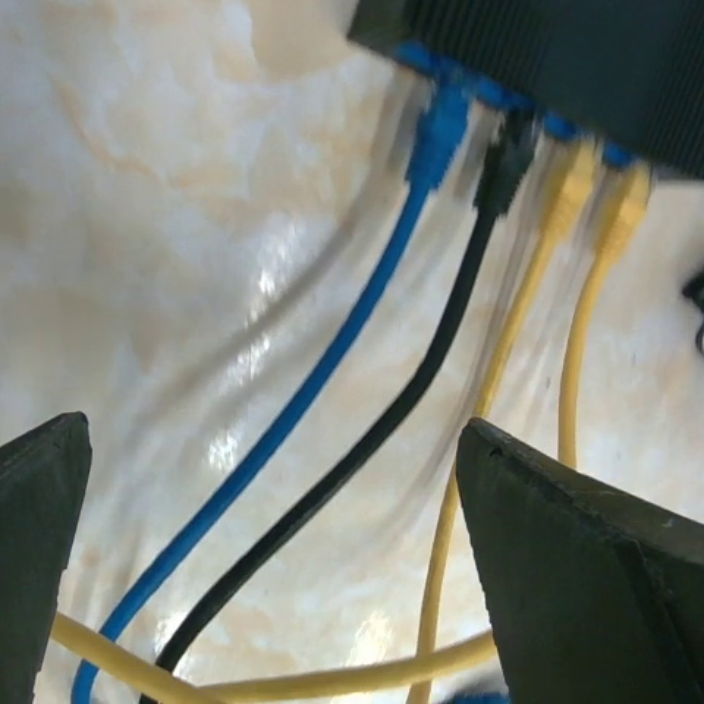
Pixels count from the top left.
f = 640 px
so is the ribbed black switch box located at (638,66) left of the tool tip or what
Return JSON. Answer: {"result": false}
